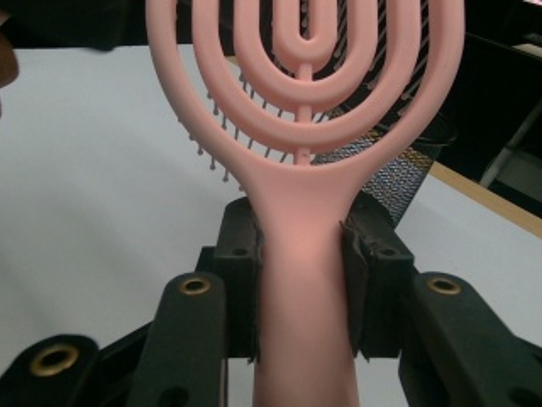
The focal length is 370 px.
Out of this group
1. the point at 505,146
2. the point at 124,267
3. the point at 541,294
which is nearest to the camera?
the point at 124,267

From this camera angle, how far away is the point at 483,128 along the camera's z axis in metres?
1.50

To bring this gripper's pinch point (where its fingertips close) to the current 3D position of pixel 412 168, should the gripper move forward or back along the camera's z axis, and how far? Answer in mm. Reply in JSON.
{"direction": "forward", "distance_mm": 131}

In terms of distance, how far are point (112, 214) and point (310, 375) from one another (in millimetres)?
206

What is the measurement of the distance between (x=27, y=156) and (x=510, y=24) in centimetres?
158.3

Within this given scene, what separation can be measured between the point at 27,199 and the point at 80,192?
0.104 ft

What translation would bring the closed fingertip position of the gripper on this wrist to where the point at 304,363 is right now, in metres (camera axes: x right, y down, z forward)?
(0.000, 0.028, -0.034)

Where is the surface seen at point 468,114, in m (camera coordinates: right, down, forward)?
(0.813, -0.367, 1.524)

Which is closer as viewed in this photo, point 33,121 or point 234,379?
point 234,379

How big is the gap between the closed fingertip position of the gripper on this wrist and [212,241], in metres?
0.15

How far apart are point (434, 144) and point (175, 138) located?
0.23 metres

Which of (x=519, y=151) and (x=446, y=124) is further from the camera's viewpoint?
(x=519, y=151)

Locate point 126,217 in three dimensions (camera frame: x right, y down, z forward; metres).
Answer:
(-0.098, 0.010, 0.247)

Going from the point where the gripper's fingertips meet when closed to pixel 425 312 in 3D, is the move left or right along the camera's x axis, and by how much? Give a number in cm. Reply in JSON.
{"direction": "right", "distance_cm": 1.9}

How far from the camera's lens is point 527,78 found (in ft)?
4.45

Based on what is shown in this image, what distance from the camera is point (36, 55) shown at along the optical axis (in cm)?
41.3

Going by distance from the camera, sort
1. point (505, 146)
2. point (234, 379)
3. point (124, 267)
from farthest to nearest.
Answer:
point (505, 146)
point (124, 267)
point (234, 379)

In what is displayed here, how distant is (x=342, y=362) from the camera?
0.262 ft

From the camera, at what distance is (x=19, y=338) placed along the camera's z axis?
0.550 feet

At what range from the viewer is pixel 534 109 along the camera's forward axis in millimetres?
1372

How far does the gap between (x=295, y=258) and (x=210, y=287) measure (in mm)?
23

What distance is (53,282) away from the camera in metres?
0.20

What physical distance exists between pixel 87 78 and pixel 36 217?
0.23 m

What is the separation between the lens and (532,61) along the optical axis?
91.8 cm

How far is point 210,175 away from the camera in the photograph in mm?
312

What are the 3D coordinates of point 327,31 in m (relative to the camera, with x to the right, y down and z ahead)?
(0.014, -0.043, 0.092)

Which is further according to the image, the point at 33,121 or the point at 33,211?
the point at 33,121
